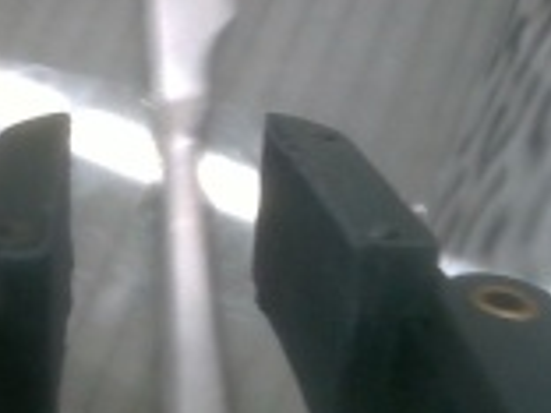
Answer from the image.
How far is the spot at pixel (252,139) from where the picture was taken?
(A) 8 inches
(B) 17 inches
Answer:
A
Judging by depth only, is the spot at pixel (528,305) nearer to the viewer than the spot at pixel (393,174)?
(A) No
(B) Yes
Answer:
B
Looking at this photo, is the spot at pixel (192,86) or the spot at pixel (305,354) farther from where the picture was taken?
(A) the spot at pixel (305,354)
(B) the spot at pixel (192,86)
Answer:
B
